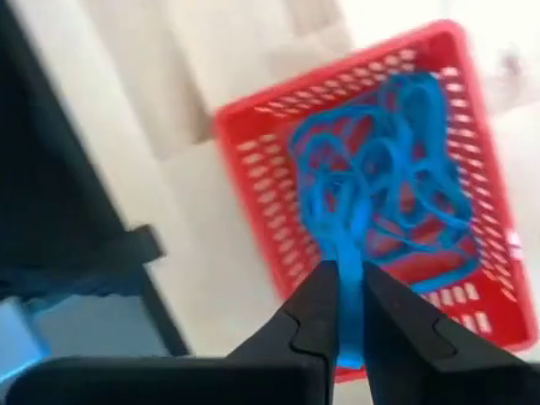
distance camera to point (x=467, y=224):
0.190 m
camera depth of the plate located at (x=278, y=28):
not in view
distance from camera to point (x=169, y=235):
0.274 m
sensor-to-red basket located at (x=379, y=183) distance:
0.199 m
